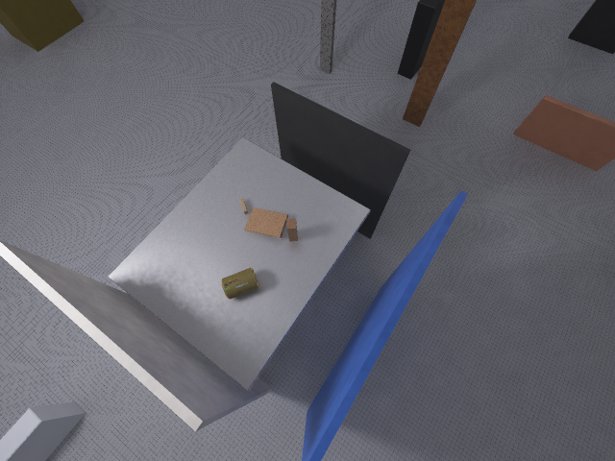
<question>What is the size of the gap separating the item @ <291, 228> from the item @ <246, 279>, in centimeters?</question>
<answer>17</answer>
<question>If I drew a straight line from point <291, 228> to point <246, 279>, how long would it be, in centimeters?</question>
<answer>23</answer>
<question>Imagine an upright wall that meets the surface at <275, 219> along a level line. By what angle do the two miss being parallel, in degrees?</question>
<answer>82</answer>
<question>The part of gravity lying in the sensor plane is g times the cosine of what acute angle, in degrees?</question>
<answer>66</answer>
